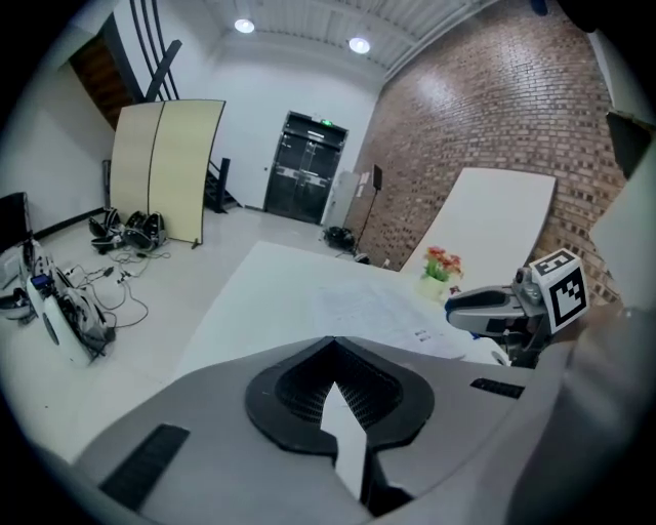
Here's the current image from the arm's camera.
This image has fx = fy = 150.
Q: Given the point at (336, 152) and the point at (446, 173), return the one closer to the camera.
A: The point at (446, 173)
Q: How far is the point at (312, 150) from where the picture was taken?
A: 4.26m
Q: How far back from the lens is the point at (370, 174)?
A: 3.36m
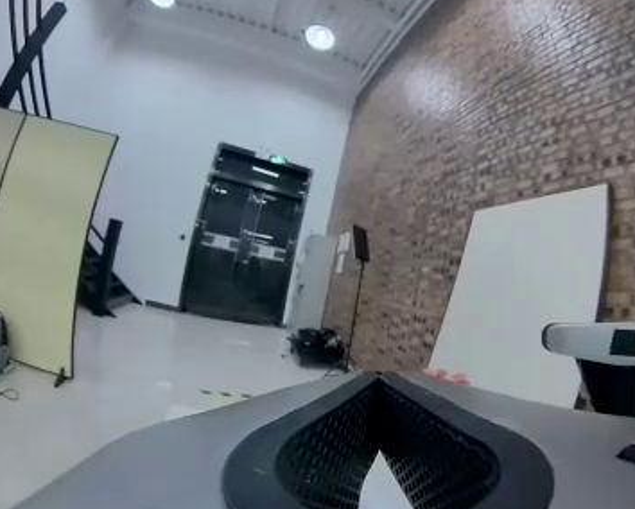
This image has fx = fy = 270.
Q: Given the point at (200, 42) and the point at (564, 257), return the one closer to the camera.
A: The point at (564, 257)
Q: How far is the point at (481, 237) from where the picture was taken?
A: 1.50m
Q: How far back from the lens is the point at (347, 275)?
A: 3.97m
